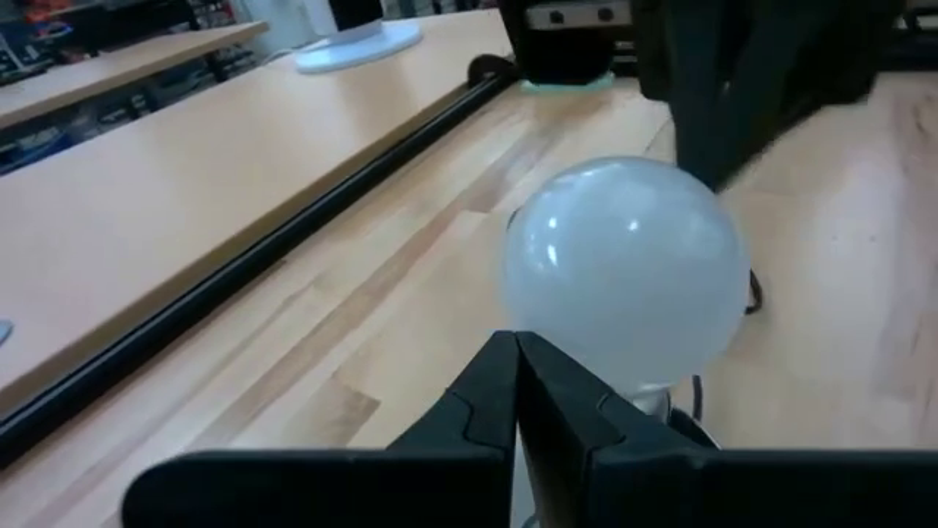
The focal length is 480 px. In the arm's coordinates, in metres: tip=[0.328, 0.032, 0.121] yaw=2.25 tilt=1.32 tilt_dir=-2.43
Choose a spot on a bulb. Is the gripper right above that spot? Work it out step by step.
Bulb: pixel (623, 279)
Spot straight below the gripper: below the picture
Gap right in the picture ≈ 0.027 m
Gap up in the picture ≈ 0.010 m
Picture right, in the arm's axes = (cos(yaw), sin(yaw)) = (cos(2.25), sin(2.25)) = (-0.628, 0.778)
Picture up, in the arm's axes = (-sin(yaw), cos(yaw)) = (-0.778, -0.628)
Move = gap right · picture right + gap up · picture up = 0.027 · (-0.628, 0.778) + 0.010 · (-0.778, -0.628) = (-0.025, 0.015) m
Target = tip + move = (0.328, 0.032) + (-0.025, 0.015) = (0.303, 0.047) m
Distance to move = √((-0.025)² + 0.015²) = 0.029 m
Lined up (within 0.02 m)? 0.029 ≥ 0.02, so no
